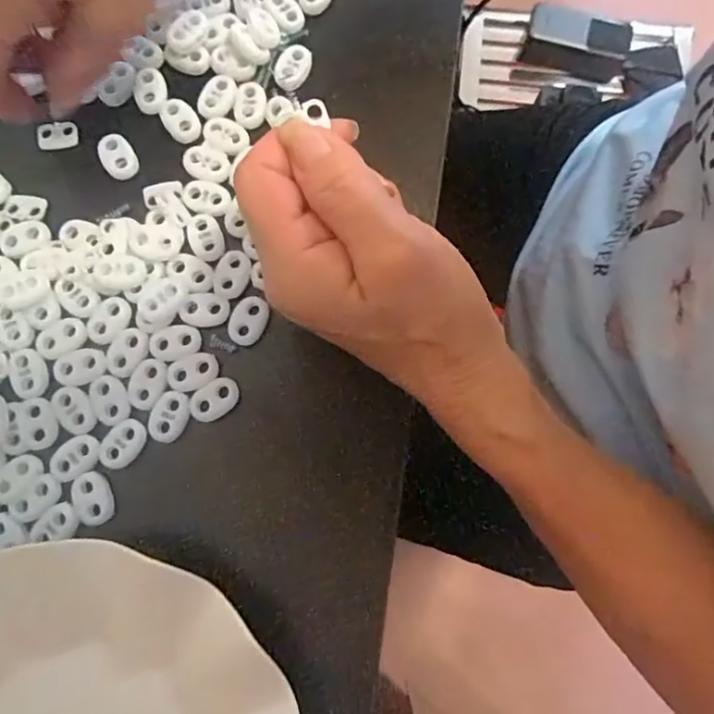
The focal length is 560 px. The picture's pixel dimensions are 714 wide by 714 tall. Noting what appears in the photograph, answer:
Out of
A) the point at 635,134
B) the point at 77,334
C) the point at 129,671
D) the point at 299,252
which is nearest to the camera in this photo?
the point at 299,252

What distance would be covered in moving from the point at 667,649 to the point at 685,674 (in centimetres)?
1.0

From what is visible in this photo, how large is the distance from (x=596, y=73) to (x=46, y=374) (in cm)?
78.1

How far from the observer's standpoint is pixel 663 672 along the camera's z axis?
0.222 metres

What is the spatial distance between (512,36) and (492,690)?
1007 mm

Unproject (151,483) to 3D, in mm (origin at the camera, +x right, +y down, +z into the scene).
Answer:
(-89, 55, 243)

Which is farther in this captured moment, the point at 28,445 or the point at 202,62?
the point at 202,62

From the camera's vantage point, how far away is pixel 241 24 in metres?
0.269

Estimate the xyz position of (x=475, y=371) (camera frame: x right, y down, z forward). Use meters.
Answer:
(0.042, 0.005, 0.197)

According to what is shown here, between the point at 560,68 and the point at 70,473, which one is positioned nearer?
the point at 70,473

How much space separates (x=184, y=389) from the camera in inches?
9.66

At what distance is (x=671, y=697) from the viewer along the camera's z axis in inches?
8.75

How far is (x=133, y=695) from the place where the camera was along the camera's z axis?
0.226 meters

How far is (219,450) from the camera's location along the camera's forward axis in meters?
0.251

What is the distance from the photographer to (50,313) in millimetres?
252

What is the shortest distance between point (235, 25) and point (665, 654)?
33.3 cm

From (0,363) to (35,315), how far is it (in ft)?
0.084

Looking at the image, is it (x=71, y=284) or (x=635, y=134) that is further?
(x=635, y=134)

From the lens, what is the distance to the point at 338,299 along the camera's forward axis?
0.184m

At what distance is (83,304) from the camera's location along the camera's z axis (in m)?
0.252

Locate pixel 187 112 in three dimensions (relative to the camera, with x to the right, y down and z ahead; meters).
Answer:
(-0.080, -0.115, 0.265)

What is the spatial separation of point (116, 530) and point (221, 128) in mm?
187

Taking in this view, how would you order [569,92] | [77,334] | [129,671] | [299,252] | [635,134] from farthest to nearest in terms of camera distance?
[569,92]
[635,134]
[77,334]
[129,671]
[299,252]
